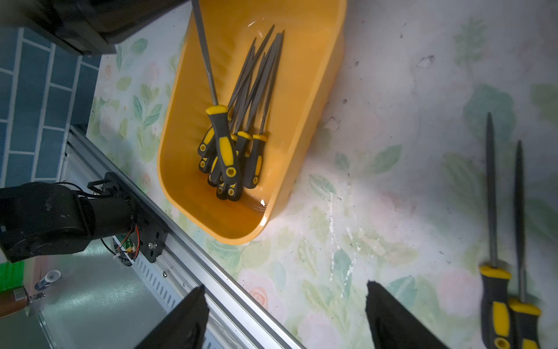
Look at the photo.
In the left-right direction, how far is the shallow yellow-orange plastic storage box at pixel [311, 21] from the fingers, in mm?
I'd say 32 millimeters to the right.

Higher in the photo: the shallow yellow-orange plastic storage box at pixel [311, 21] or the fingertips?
The shallow yellow-orange plastic storage box at pixel [311, 21] is higher in the photo.

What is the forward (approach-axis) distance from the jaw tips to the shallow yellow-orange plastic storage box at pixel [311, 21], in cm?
About 20 centimeters along the axis.

